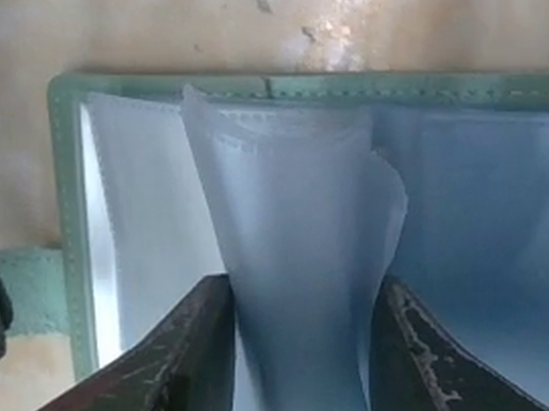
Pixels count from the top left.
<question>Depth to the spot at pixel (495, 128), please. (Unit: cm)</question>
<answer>approximately 14.1 cm</answer>
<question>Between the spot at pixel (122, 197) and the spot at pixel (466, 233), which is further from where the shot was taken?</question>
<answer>the spot at pixel (122, 197)</answer>
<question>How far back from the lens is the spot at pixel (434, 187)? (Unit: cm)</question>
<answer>approximately 14.9 cm</answer>
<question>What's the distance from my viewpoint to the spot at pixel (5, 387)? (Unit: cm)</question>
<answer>approximately 23.1 cm</answer>
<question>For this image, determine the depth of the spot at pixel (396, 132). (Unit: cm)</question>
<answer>approximately 15.1 cm</answer>
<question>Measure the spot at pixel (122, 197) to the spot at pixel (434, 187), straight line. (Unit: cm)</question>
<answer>approximately 7.3 cm</answer>
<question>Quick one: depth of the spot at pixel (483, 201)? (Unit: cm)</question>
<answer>approximately 14.5 cm</answer>
